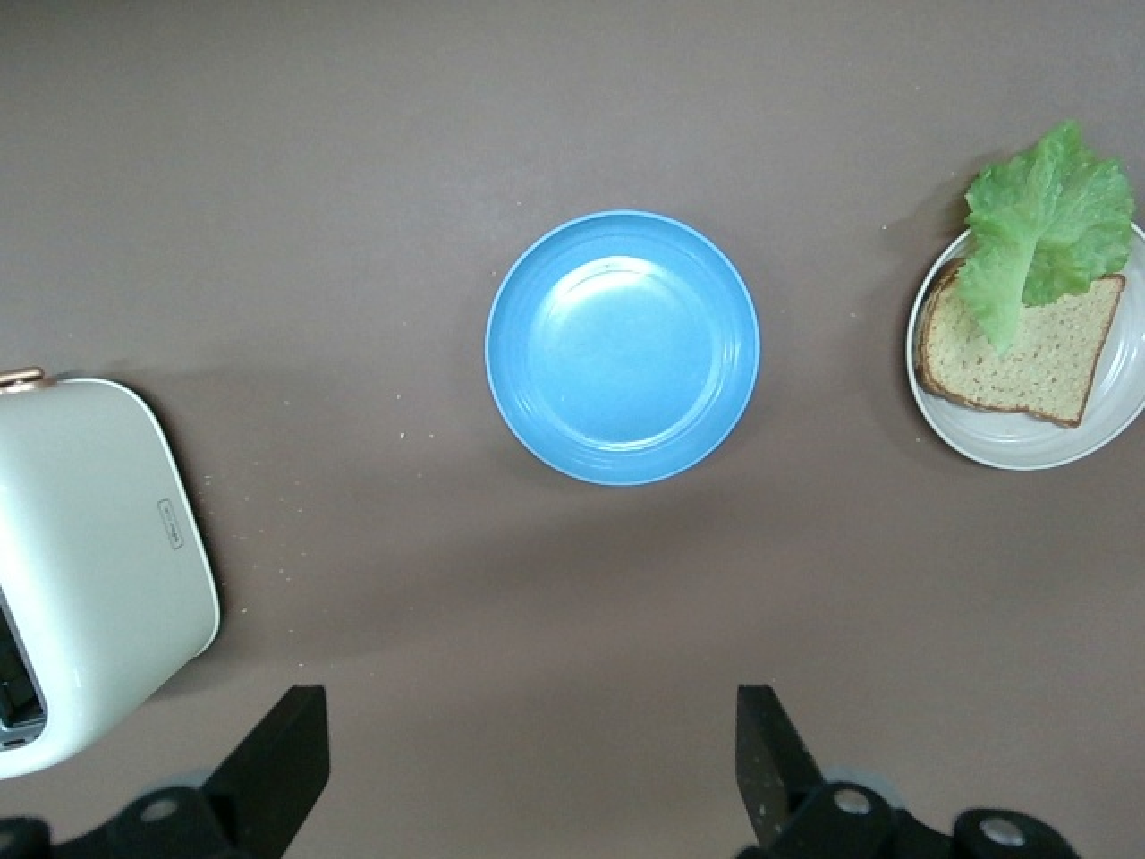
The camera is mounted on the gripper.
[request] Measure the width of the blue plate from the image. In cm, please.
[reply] About 19.8 centimetres.
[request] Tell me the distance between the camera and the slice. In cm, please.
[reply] About 51.0 centimetres.
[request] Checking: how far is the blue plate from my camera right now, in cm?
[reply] About 51.7 centimetres.
